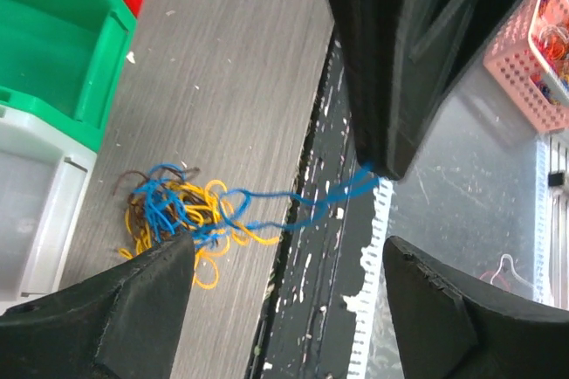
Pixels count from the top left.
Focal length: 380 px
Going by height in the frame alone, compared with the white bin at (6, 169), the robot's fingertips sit lower.
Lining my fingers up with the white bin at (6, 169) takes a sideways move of 210 millimetres left.
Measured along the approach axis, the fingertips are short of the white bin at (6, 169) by 109 millimetres.
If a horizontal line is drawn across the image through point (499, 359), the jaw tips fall above it.
